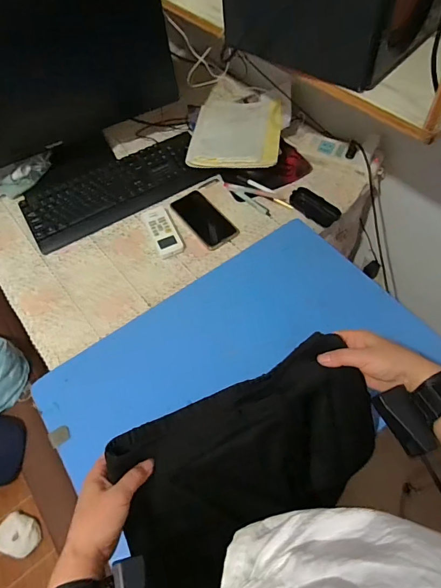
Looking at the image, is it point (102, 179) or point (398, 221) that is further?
point (398, 221)

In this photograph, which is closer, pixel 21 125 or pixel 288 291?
pixel 288 291

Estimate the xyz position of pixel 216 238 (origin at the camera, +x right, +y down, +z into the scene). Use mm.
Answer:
(-9, -119, 842)

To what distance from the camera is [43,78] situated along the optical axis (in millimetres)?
856

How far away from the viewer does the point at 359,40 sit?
499mm

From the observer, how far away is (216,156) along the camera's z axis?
0.887m

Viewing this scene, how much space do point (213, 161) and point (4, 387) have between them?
767mm

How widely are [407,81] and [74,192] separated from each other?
2.254 ft

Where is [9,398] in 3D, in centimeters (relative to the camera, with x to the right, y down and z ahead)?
(-54.4, 26.9, 102.0)

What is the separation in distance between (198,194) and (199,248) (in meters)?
0.160

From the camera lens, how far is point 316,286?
0.743 m

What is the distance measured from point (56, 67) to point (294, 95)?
0.572 m

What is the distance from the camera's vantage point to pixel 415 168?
35.25 inches

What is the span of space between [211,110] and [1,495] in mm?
1073

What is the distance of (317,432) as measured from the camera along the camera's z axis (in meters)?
0.519

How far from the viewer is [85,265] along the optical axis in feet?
2.730

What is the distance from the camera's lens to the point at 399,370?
0.446 metres

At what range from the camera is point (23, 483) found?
937 mm

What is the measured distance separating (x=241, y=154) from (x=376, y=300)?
446mm

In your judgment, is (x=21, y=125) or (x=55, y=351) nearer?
(x=55, y=351)

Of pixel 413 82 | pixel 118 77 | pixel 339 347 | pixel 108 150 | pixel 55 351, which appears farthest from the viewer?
pixel 108 150

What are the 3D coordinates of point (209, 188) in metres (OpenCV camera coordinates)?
(-0.026, -0.245, 0.918)

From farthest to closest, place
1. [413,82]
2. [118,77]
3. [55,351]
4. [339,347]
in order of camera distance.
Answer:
[118,77]
[55,351]
[413,82]
[339,347]
